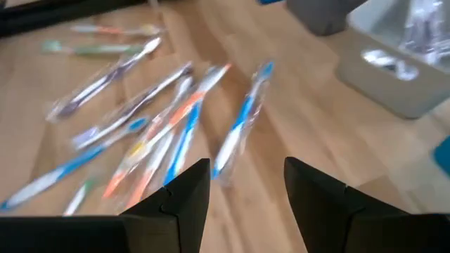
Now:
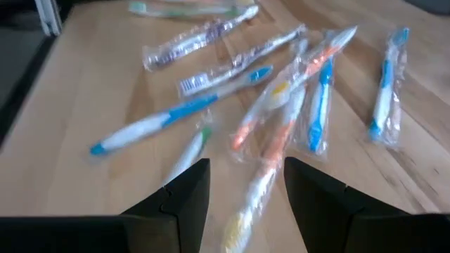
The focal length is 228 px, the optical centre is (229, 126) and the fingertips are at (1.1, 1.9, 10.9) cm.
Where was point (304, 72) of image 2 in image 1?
[167, 123]
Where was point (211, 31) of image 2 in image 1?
[112, 74]
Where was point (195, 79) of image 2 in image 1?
[86, 133]
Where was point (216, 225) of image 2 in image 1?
out of view
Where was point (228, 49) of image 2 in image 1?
[126, 91]
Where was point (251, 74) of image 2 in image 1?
[131, 124]
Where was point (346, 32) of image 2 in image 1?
[213, 75]
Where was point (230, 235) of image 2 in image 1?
out of view
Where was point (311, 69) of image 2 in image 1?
[176, 118]
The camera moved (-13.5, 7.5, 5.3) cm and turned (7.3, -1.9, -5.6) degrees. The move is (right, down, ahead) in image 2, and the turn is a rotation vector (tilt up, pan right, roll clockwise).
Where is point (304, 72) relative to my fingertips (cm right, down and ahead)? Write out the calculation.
In image 1: (167, 123)
Lens distortion: small
Without the rotation = (167, 123) rotated by (-7.3, 1.9, 5.6) degrees = (174, 146)
Disparity in x = 174 − 304 = -130 px
Pixels from centre = 174 − 229 = -55 px
Depth = (focal length × move right − pixels from centre × move ahead) ÷ disparity = (228 × (-13.5) − (-55) × 5.3) ÷ (-130) = (-3078 − (-291.5)) ÷ (-130) = -2786.5 ÷ (-130) = 21.4 cm
Right of the camera = (x − centre x) × depth ÷ focal length = (304 − 229) × 21.4 ÷ 228 = 7.0 cm
Down from the camera = (y − centre y) × depth ÷ focal length = (72 − 126) × 21.4 ÷ 228 = -5.1 cm
From the fingertips = (right, down, depth) − fingertips = (7.0, -5.1, 21.4) − (1.1, 1.9, 10.9) = (5.9, -7.0, 10.5) cm
Would the fingertips close on that exact spot? no
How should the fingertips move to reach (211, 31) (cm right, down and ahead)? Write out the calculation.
In image 1: (112, 74)
Lens distortion: small
Without the rotation = (112, 74) rotated by (-7.3, 1.9, 5.6) degrees = (128, 94)
Disparity in x = 128 − 211 = -83 px
Pixels from centre = 128 − 229 = -101 px
Depth = (focal length × move right − pixels from centre × move ahead) ÷ disparity = (228 × (-13.5) − (-101) × 5.3) ÷ (-83) = (-3078 − (-535.3)) ÷ (-83) = -2542.7 ÷ (-83) = 30.6 cm
Right of the camera = (x − centre x) × depth ÷ focal length = (211 − 229) × 30.6 ÷ 228 = -2.4 cm
Down from the camera = (y − centre y) × depth ÷ focal length = (31 − 126) × 30.6 ÷ 228 = -12.8 cm
From the fingertips = (right, down, depth) − fingertips = (-2.4, -12.8, 30.6) − (1.1, 1.9, 10.9) = (-3.5, -14.7, 19.7) cm
Would the fingertips close on that exact spot? no
